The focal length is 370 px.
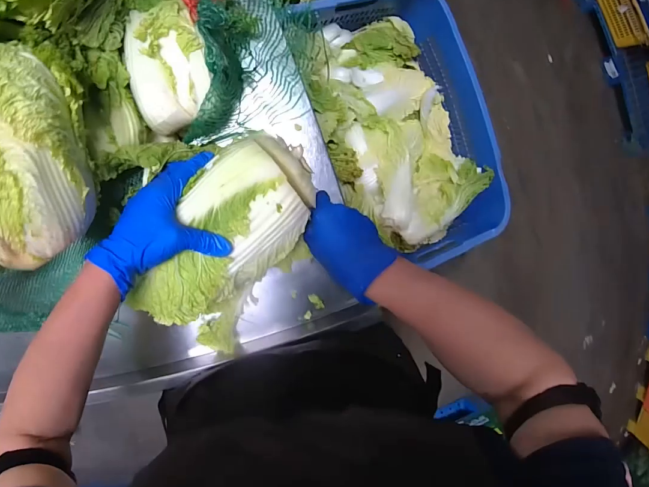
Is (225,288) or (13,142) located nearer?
(13,142)

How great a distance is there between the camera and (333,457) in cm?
24.6

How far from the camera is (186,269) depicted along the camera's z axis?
34.6cm

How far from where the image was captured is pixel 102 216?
38.9 cm

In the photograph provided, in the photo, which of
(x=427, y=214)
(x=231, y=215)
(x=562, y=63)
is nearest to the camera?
(x=231, y=215)

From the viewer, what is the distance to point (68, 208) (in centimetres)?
27.3

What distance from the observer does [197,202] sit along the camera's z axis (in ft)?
1.126

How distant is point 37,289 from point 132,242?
0.633 feet

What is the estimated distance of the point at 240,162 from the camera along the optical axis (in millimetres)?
354

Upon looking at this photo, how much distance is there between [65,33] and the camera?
0.266 metres

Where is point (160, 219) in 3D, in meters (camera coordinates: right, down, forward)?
(-0.149, -0.021, 0.316)

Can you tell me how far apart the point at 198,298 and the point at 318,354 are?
0.489ft

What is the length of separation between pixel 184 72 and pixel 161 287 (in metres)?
0.228

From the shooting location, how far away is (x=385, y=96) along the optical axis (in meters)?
0.819

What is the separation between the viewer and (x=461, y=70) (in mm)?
774

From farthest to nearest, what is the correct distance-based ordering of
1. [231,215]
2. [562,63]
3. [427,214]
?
[562,63]
[427,214]
[231,215]

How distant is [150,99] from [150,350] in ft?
1.131

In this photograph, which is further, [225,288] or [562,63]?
[562,63]

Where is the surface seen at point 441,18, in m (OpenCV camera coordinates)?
(0.304, -0.516, 0.734)

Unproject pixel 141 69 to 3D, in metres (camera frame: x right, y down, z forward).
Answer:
(-0.192, -0.187, 0.331)

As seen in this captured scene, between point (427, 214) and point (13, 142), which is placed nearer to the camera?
point (13, 142)

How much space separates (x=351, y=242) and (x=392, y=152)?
0.479m

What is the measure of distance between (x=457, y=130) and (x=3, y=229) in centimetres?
94.9
